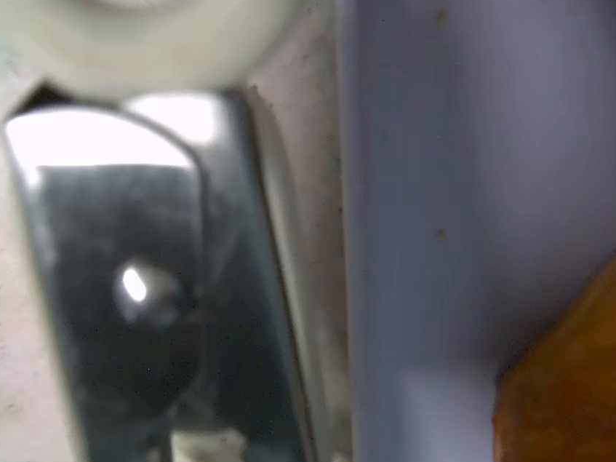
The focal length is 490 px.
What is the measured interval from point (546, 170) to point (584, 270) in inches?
0.96

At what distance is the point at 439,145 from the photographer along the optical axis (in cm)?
10.0

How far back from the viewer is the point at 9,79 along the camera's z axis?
3.40 inches

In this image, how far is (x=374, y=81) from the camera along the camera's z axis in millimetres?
93

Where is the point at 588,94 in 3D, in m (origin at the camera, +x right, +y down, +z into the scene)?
(0.050, -0.023, 0.099)

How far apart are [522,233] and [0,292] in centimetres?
11.5

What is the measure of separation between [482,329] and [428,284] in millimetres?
17

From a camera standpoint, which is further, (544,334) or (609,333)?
(544,334)

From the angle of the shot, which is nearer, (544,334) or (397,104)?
(397,104)

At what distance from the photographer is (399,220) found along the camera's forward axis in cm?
10.5

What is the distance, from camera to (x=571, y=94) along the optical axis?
3.89 inches

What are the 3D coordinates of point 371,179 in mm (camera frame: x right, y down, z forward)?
(12, -10, 101)

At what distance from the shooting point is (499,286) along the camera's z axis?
11.4cm

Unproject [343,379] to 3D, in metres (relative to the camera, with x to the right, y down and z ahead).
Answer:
(0.008, 0.033, 0.122)

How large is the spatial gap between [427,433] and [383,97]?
80mm

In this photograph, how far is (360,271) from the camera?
4.30 inches

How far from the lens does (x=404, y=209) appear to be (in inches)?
4.11

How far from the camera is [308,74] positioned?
0.09m

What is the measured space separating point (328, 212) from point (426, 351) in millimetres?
40

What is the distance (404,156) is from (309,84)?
0.02 meters
